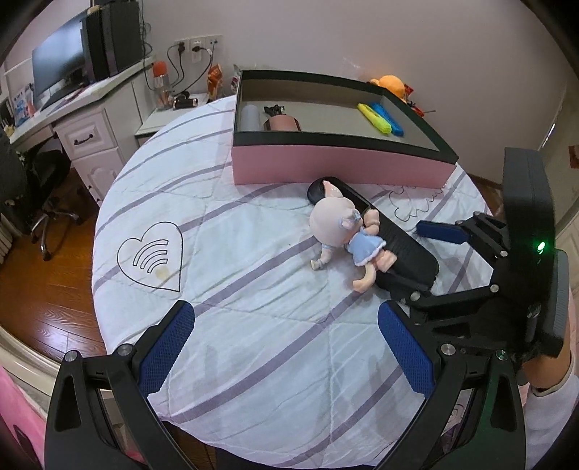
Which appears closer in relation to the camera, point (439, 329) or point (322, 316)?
point (439, 329)

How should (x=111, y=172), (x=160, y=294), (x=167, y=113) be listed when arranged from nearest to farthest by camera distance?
(x=160, y=294) < (x=111, y=172) < (x=167, y=113)

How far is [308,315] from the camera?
14.9 centimetres

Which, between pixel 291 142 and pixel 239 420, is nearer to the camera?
pixel 239 420

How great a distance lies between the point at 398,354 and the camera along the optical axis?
0.081m

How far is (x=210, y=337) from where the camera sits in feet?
0.432

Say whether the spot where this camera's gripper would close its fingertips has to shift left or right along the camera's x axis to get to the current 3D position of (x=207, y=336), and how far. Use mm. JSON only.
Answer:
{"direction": "left", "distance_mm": 51}

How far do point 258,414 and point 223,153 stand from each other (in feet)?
0.835

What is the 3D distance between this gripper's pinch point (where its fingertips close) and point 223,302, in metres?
0.046

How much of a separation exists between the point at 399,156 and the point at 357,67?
3.247 feet

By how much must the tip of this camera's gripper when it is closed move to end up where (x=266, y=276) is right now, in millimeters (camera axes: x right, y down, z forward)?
(-13, -7, 32)

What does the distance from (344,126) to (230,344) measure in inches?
12.81

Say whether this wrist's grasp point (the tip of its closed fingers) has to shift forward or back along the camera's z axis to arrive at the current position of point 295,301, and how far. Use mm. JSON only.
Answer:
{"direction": "forward", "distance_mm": 23}

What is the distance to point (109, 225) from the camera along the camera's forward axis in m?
0.169

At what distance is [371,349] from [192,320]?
0.396ft

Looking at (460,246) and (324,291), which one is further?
(460,246)

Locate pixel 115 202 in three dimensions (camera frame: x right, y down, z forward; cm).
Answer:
(-17.9, -3.8, 18.6)

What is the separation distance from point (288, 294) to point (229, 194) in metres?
0.109

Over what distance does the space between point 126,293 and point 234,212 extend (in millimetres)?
116

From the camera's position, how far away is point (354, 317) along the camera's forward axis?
0.150 metres

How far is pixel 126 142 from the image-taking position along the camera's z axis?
27.17 inches

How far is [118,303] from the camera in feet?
0.436

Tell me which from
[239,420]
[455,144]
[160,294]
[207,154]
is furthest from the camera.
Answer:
[455,144]

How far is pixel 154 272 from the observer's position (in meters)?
0.151

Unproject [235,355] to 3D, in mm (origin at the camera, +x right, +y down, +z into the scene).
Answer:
(-31, 76, 127)

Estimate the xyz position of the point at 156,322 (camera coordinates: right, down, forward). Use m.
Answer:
(-0.090, 0.060, 0.131)

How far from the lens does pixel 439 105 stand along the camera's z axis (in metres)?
1.033
